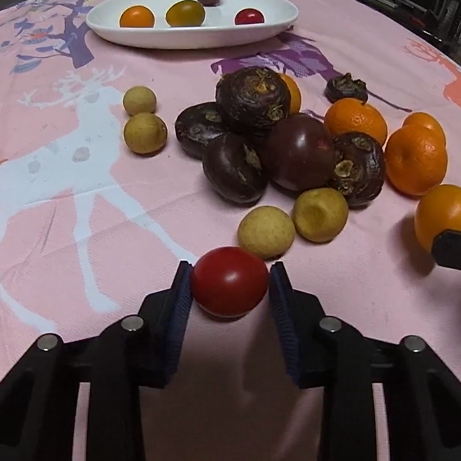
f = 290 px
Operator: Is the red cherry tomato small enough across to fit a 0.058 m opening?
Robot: yes
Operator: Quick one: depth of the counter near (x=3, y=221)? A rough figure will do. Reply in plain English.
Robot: Looking through the camera, the counter is about 0.13 m away.
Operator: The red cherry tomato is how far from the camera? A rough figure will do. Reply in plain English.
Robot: The red cherry tomato is at a depth of 0.10 m.
